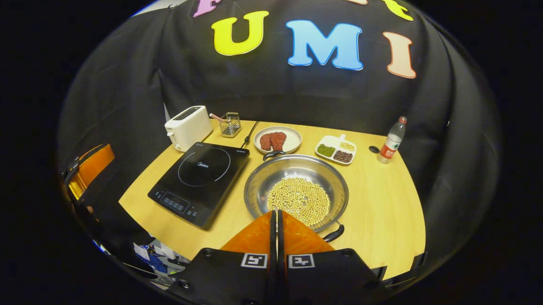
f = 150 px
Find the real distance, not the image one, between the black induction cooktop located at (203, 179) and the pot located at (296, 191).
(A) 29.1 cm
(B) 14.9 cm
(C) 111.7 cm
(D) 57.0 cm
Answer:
A
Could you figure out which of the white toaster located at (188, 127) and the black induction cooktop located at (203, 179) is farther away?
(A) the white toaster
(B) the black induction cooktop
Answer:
A
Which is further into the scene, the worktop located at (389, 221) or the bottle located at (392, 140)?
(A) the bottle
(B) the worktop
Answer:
A
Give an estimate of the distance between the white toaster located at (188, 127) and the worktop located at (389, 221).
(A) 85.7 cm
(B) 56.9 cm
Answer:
A
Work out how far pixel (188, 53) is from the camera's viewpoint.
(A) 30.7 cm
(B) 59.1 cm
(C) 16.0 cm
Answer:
B
